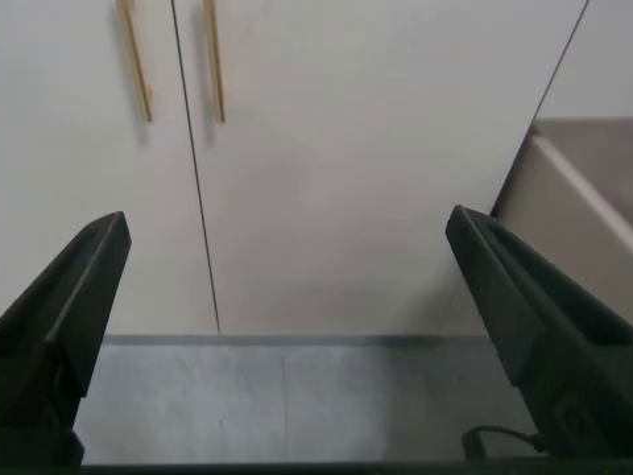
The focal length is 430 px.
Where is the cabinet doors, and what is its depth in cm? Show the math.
Pixel: (339, 157)
Opposite edges: (202, 166), (508, 166)
Span in the image = 508 − 202 = 306 px
Actual span ≈ 40.1 cm
Distance = focal length × actual span ÷ span in the image = 430 × 40.1 ÷ 306 = 56.3 cm
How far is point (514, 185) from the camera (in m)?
0.59
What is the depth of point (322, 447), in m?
0.80
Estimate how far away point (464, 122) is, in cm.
51.1
